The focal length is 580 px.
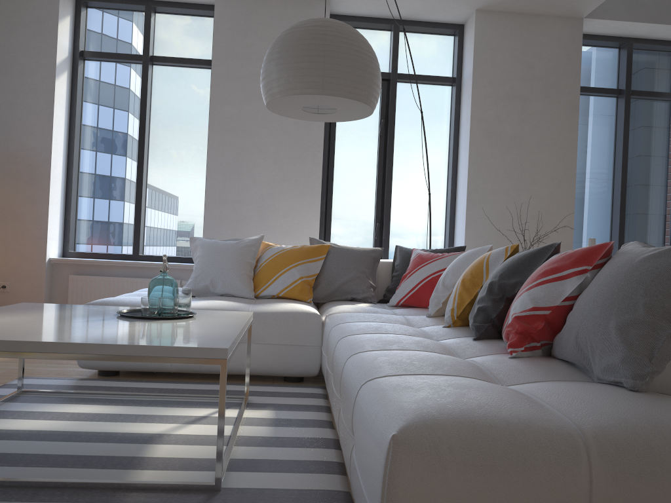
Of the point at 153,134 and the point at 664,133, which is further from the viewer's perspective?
the point at 664,133

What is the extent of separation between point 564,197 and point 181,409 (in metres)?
3.99

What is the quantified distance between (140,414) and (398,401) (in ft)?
5.21

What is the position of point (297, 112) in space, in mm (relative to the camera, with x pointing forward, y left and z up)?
(2965, 192, 710)

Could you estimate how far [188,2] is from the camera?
5.35 meters

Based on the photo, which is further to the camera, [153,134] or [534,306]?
[153,134]

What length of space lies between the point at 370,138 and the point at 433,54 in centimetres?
103

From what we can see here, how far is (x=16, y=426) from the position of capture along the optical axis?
2.27 m

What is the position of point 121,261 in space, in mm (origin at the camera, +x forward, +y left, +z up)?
(5028, 1851, -88)

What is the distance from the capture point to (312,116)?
10.00 ft

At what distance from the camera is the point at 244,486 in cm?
181

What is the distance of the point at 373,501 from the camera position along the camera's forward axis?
1.17 m

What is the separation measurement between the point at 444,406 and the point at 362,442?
243 mm

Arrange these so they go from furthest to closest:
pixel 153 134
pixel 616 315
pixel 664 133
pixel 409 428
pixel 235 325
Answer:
pixel 664 133 → pixel 153 134 → pixel 235 325 → pixel 616 315 → pixel 409 428

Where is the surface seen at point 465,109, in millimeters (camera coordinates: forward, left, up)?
(5357, -1199, 1314)

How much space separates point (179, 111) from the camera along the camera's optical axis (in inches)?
215

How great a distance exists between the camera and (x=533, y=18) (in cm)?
523

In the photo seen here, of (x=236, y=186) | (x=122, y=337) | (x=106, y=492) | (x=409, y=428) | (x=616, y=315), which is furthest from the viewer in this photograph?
(x=236, y=186)

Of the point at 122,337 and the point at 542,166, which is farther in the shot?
the point at 542,166

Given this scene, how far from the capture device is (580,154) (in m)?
5.75

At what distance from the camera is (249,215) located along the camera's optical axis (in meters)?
5.05

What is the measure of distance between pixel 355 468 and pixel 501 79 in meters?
4.54

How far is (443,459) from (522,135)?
4.60m
